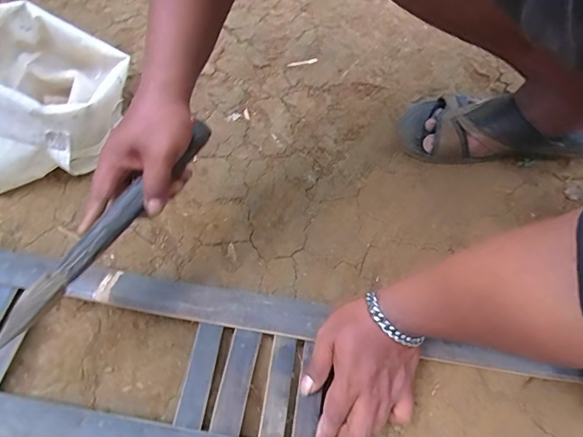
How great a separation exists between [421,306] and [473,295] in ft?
0.23

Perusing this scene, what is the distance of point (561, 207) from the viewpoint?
56.2 centimetres

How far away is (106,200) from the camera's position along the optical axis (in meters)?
0.39

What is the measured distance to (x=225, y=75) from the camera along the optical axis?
0.69 metres

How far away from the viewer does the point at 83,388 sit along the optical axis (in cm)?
43.0

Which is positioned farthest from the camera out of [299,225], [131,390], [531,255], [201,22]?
[299,225]

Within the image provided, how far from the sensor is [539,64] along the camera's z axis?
1.727 feet

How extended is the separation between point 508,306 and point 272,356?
253 mm

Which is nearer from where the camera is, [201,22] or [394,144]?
[201,22]

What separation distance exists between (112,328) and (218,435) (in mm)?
179

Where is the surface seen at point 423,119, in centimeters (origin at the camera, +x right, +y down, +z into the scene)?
(18.7, -14.0, 63.2)

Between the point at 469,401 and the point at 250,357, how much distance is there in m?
0.23

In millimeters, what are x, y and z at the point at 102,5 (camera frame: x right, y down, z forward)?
(-356, -400, 782)

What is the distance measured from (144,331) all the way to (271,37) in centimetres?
54.4

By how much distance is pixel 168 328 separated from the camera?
18.62 inches

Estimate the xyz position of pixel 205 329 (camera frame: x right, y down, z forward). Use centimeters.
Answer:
(-9.7, 12.4, 45.7)

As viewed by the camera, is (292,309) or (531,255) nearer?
(531,255)

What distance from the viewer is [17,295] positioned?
0.47 meters

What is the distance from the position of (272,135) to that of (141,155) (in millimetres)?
273

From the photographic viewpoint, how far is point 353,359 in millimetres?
399

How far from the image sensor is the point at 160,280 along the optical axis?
0.49 metres

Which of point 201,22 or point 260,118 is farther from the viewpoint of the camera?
point 260,118

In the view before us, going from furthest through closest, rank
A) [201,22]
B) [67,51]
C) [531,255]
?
[67,51] > [201,22] > [531,255]
